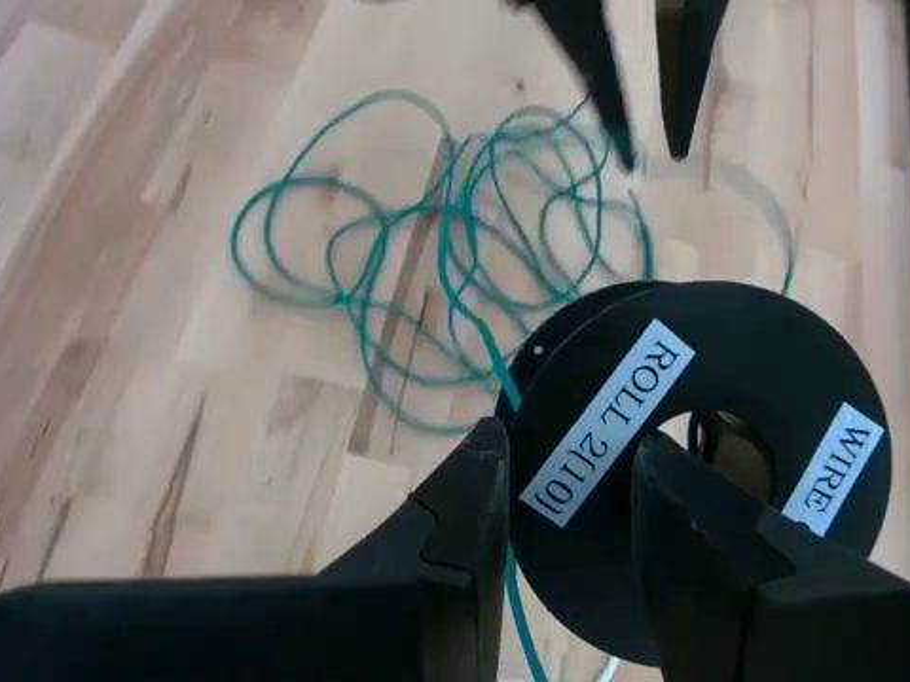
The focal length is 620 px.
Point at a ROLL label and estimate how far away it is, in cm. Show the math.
Location: (656, 358)
Edges: (540, 512), (675, 336)
Size in pixels = sqrt((675 - 540)**2 + (512 - 336)**2) = 222 px
True size ~ 3.6 cm
Depth = focal length * true size / size in pixels = 620 * 3.6 / 222 = 10.1 cm
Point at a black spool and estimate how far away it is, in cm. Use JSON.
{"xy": [776, 370], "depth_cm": 10.4}
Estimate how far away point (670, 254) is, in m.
0.387
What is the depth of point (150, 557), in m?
0.259
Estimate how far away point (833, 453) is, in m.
0.107
